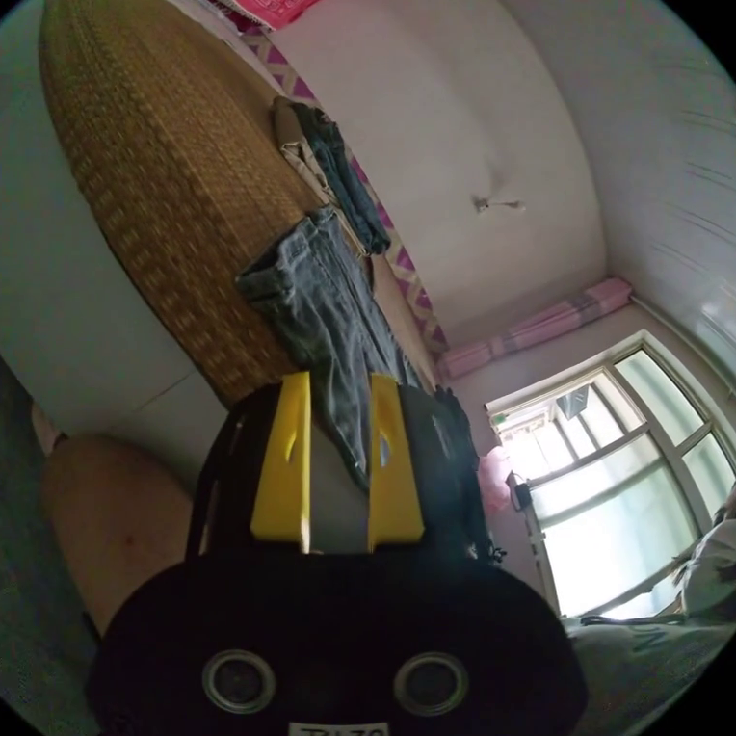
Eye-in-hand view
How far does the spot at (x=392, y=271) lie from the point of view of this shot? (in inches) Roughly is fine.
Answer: 84 inches
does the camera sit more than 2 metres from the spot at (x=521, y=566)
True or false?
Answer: false
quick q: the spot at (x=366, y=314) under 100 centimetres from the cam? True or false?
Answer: true
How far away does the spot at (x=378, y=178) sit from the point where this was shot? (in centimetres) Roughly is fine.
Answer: 174 centimetres
